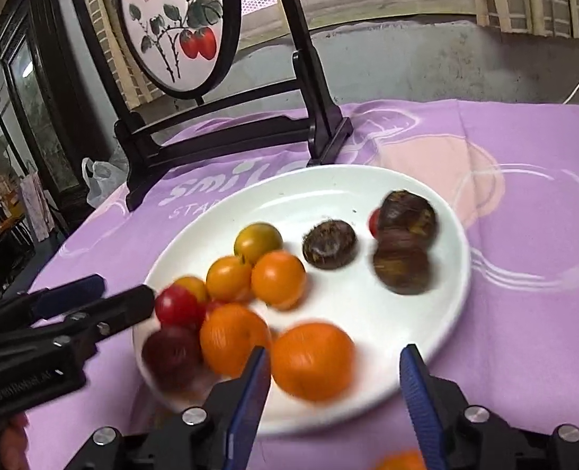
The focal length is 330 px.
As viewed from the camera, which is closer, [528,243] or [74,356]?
[74,356]

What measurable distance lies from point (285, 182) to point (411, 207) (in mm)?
152

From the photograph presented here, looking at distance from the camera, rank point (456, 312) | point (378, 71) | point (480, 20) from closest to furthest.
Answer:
point (456, 312) < point (480, 20) < point (378, 71)

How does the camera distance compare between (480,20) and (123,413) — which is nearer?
(123,413)

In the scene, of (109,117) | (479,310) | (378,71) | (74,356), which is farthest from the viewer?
(109,117)

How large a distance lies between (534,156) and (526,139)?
40 mm

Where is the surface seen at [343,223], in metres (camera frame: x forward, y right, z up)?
(0.248, 0.041, 0.009)

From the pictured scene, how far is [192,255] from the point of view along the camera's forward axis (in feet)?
0.989

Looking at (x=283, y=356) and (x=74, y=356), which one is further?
(x=283, y=356)

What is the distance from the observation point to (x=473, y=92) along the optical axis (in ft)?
2.556

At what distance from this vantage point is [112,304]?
0.454 ft

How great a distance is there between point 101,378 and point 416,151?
1.252 feet

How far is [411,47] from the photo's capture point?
773mm

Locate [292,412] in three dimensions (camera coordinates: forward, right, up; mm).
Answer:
(155, -1, -93)

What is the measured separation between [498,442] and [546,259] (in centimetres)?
17.7

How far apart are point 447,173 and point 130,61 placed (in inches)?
45.04

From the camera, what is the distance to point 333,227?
0.804 ft

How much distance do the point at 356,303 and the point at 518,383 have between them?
118 millimetres

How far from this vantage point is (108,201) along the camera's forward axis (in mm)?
559

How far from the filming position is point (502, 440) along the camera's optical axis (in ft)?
0.173

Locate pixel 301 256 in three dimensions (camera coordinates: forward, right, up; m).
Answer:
(0.268, 0.010, -0.018)

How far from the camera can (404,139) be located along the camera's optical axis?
35.4 cm

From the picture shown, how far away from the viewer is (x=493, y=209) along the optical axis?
0.223 meters
